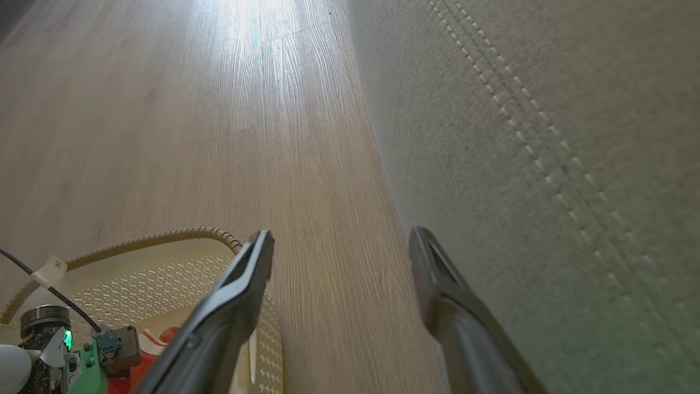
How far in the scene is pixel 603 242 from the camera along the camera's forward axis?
9.8 centimetres

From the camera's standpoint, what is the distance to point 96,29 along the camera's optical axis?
1080 mm

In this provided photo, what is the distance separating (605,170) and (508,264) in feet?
0.163

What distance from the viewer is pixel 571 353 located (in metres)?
0.107

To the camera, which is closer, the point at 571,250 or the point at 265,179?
the point at 571,250

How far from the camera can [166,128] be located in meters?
0.693

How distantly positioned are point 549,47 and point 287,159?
49.1 cm

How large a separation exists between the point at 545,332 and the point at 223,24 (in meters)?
1.021

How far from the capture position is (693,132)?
0.291 ft

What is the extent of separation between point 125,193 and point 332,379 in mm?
503

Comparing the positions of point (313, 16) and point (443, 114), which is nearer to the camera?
point (443, 114)

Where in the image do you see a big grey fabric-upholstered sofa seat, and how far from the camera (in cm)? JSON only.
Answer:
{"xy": [584, 143], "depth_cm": 10.5}

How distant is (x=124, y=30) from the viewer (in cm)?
102.3

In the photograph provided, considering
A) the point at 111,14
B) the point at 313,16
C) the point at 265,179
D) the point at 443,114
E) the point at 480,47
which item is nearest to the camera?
the point at 480,47

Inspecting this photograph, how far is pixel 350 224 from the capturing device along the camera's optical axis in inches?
19.31

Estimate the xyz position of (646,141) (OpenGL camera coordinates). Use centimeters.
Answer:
(8.2, 1.5, -9.4)

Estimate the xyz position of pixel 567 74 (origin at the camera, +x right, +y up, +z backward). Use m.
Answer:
(0.073, 0.041, -0.113)

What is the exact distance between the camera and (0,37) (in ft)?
4.227
